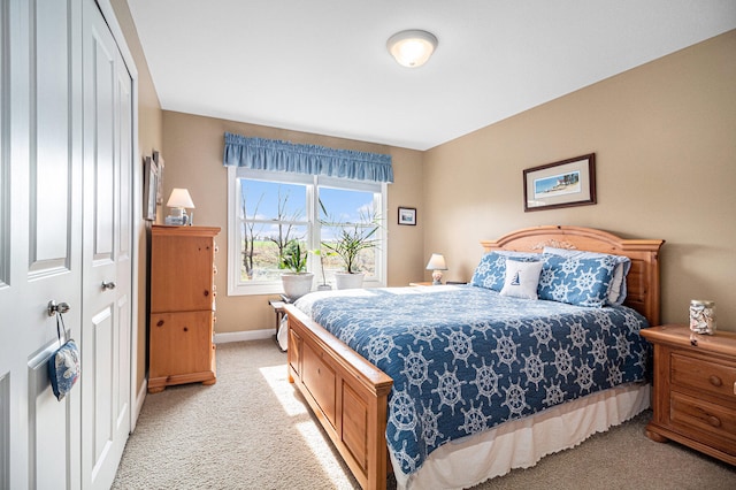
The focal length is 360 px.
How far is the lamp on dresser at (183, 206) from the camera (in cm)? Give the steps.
Endpoints: (182, 188), (182, 224)
True span ≈ 33.5 cm
Span in the image = 224 - 188 = 36 px
Distance = focal length · true span / span in the image = 360 · 33.5 / 36 = 335.0 cm
